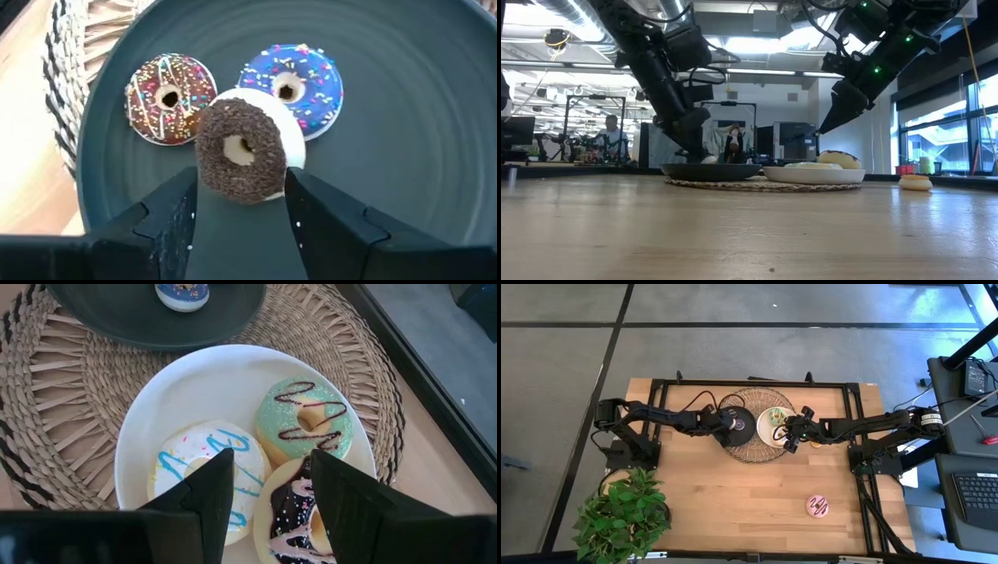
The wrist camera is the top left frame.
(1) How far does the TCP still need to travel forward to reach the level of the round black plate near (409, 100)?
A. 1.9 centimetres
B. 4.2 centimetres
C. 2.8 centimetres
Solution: B
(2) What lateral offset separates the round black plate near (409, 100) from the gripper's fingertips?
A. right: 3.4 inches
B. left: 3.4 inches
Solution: A
